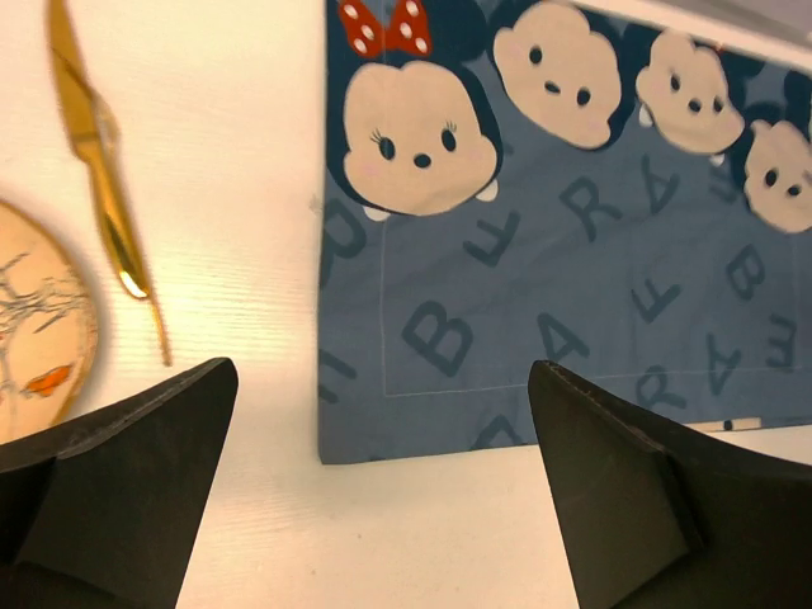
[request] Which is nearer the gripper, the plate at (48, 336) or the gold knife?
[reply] It's the plate that's closer.
